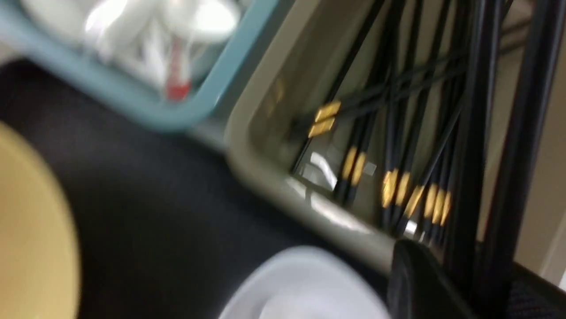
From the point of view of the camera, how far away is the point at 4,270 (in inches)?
12.25

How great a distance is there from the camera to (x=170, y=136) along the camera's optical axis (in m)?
0.333

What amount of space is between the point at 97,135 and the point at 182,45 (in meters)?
0.110

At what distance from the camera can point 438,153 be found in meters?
0.332

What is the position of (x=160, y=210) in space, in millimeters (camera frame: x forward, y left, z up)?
(326, 106, -35)

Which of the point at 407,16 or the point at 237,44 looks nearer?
the point at 237,44

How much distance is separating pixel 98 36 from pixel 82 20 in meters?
0.024

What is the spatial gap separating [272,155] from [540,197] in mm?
195

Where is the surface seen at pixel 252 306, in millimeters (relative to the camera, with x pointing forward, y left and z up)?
(299, 29, -104)

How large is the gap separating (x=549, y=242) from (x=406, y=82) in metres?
0.163

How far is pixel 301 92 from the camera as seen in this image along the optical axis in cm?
33.2

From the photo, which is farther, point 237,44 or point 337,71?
point 337,71

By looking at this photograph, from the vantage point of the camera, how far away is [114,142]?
0.333 meters

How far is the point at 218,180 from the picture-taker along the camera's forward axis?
33.0cm

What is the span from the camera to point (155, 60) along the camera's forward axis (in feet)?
0.978

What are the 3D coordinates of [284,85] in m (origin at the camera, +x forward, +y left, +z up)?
(0.288, 0.005, 0.059)

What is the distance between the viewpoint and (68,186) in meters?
0.327

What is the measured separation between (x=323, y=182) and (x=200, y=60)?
0.137 meters

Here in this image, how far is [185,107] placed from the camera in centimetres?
25.3

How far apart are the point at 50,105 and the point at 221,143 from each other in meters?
0.146
